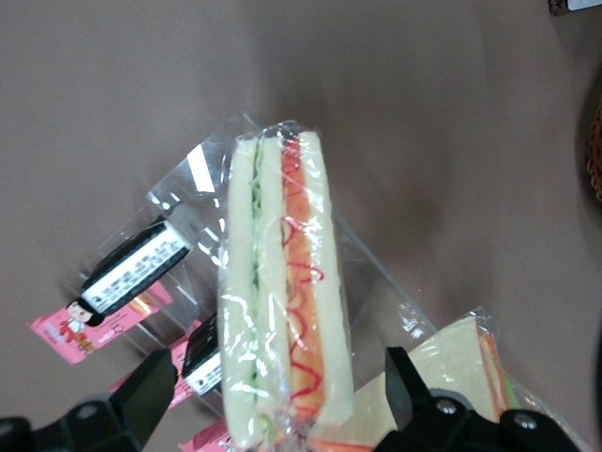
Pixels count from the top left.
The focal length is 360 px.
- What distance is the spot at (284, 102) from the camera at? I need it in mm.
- Close to 346 millimetres.
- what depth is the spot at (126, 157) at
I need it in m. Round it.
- Its depth is about 0.35 metres.
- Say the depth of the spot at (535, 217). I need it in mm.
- It's roughly 399 millimetres from the lens.
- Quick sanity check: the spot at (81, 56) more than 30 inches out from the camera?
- nope
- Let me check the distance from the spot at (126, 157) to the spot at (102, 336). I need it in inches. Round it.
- It's about 7 inches.
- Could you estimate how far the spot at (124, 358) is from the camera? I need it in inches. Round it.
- I'd say 16 inches.
